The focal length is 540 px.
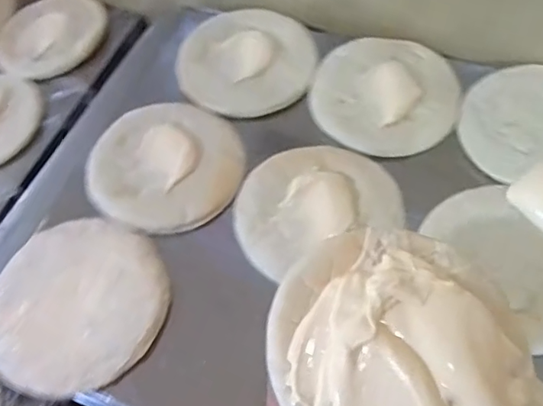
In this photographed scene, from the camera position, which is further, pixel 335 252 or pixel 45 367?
pixel 45 367

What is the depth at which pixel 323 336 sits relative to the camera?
404 mm

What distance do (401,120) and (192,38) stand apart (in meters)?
0.34

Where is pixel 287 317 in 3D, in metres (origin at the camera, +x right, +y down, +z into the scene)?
(0.012, 0.089, 0.418)

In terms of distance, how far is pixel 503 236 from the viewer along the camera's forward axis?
61.5 centimetres

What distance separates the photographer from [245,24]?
0.83m

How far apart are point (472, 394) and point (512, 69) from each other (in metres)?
0.53

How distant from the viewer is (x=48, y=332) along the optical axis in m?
0.60

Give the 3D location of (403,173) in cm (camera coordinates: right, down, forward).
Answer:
(17.5, -3.9, 71.3)

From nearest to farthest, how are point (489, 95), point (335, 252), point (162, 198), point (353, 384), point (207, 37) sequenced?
point (353, 384)
point (335, 252)
point (162, 198)
point (489, 95)
point (207, 37)

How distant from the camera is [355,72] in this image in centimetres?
75.9

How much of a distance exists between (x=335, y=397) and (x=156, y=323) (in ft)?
0.90

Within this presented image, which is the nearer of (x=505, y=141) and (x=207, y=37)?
(x=505, y=141)

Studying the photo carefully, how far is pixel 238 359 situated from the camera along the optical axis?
1.894 feet

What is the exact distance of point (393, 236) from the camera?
46.5 centimetres

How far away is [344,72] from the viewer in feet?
2.50

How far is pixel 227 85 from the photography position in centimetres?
76.3

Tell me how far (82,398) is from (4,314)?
0.14m

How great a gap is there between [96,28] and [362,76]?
51.0 centimetres

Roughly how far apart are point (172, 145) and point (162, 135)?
0.98 inches

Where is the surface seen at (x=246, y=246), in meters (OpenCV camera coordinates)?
(-0.030, 0.051, 0.635)

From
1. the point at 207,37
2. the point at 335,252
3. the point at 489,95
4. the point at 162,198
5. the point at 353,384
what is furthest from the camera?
the point at 207,37

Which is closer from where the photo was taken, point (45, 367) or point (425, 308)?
point (425, 308)
